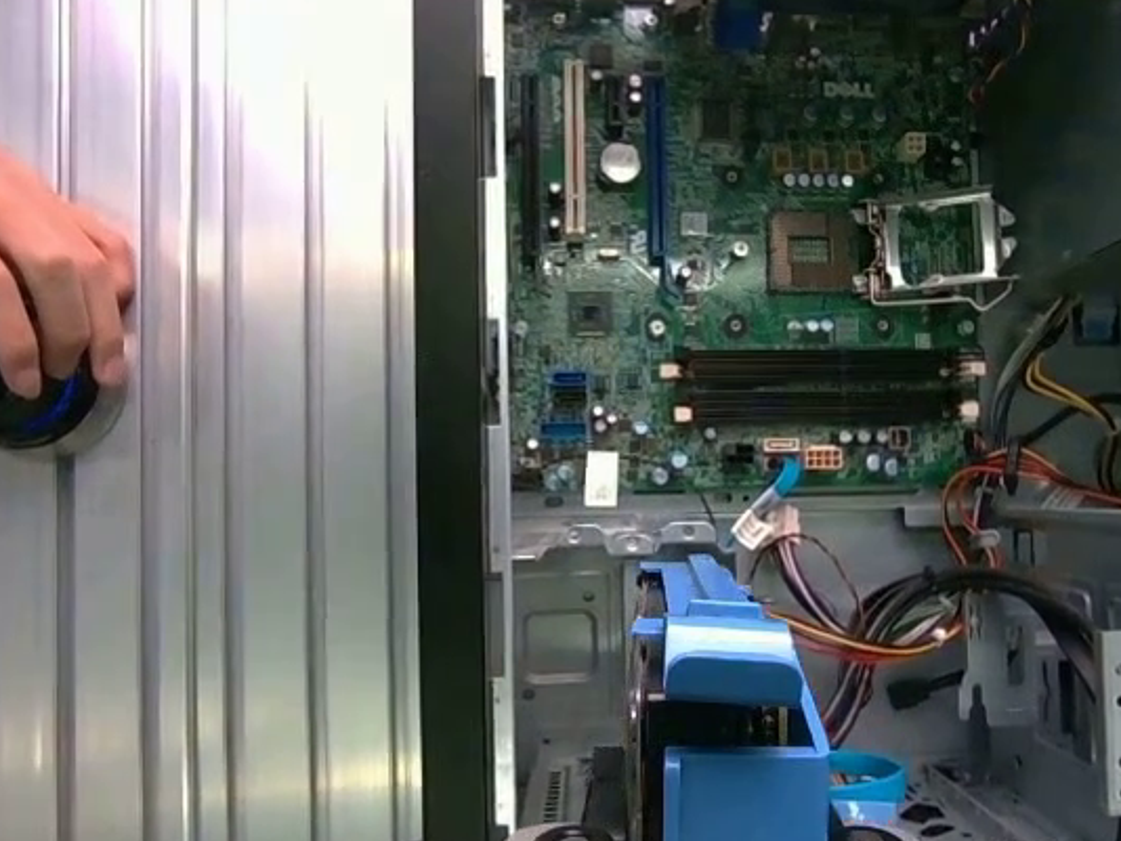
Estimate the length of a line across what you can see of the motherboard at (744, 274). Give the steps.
Physical size ~ 22.7 cm
Endpoints: (743, 37), (746, 490)
Size in pixels = sqrt((746 - 743)**2 + (490 - 37)**2) = 453 px
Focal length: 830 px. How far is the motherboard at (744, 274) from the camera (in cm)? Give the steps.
Distance from the camera = focal length * physical size / size in pixels = 830 * 22.7 / 453 = 41.6 cm
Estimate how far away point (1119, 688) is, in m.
0.268
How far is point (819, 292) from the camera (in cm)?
41.2
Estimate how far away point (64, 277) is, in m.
0.345
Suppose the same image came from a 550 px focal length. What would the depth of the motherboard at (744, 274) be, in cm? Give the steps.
Distance from the camera = focal length * physical size / size in pixels = 550 * 22.7 / 453 = 27.6 cm
